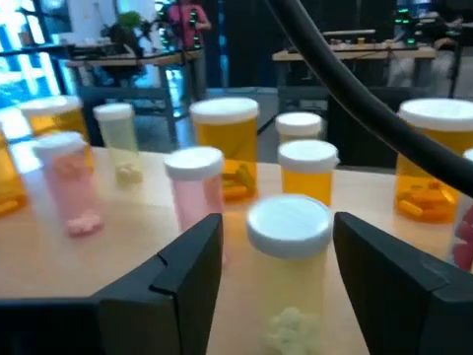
- Camera-to-pale yellow-green bottle at <286, 237> range? (Unit: cm)
= 9.9
